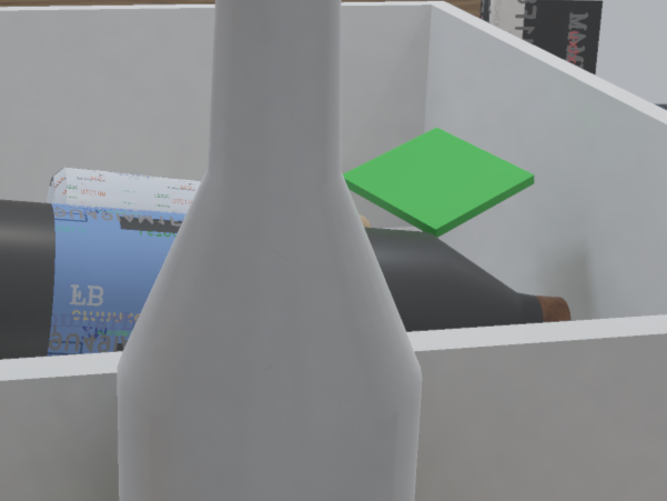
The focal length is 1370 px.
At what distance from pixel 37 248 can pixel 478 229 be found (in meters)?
0.379

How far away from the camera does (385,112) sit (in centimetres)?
99.7

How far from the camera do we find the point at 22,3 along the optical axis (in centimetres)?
117.4

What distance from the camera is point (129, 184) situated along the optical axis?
2.591ft

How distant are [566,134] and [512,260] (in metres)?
0.114

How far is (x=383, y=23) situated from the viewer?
0.974 m

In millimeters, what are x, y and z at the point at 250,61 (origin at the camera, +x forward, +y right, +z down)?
(301, -18, -42)

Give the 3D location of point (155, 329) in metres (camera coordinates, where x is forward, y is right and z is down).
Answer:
(0.320, -0.042, 0.019)

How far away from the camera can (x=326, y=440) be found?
0.309 m

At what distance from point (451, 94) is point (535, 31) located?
0.233 ft

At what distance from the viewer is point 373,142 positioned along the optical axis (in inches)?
39.46

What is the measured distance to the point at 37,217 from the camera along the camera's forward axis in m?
0.624

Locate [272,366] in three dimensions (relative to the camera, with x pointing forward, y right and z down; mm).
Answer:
(306, -14, 26)

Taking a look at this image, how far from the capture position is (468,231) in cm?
93.0

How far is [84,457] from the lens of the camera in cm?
37.8

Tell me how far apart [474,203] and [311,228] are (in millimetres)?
421
